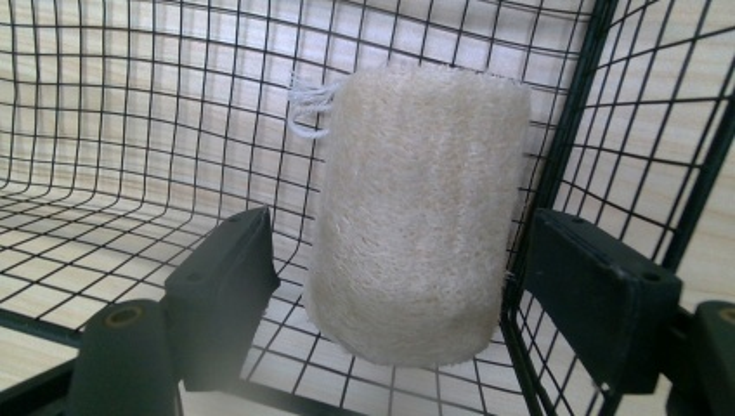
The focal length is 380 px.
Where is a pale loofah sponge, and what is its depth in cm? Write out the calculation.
Location: (401, 295)
Edges: (391, 363), (435, 68)
Size in pixels = √((435 − 391)² + (363 − 68)²) = 298 px
Real size ≈ 7.8 cm
Depth = focal length × real size ÷ size in pixels = 380 × 7.8 ÷ 298 = 9.9 cm
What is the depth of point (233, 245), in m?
0.08
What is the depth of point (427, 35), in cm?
14.4
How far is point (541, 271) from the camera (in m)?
0.09
